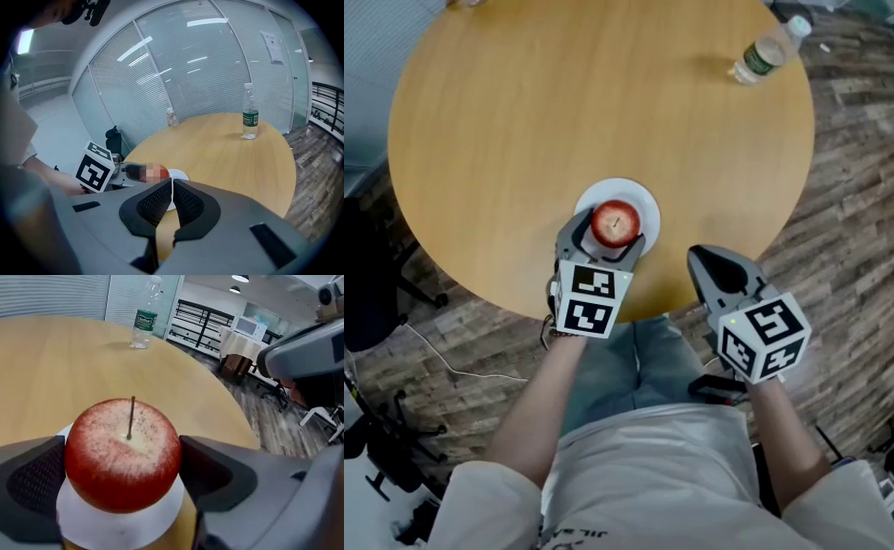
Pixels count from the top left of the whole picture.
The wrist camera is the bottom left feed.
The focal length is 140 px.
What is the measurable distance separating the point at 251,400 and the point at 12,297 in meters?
2.777

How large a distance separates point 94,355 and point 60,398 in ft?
0.556

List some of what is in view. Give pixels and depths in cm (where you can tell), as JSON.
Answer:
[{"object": "small white plate", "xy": [114, 533]}, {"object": "clear water bottle", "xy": [144, 326]}, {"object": "red apple", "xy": [124, 454], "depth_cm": 6.7}]

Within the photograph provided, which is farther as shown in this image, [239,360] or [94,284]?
[239,360]

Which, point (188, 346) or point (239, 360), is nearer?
point (239, 360)

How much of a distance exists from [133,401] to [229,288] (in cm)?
546.2

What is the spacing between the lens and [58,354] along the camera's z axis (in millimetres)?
242

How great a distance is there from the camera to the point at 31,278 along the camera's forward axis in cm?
27.2

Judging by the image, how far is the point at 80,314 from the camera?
72.0cm

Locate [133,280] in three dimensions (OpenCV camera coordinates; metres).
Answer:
(-0.297, -1.333, 1.030)

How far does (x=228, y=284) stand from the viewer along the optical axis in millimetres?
3478

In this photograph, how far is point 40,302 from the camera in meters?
0.403

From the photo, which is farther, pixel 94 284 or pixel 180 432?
pixel 94 284

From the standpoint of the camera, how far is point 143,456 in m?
0.070

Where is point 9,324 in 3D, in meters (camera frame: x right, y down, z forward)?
(-0.585, -0.293, 0.237)

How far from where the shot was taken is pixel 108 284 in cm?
78.5

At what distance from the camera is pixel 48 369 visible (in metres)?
0.200

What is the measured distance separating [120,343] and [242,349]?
198.2 centimetres
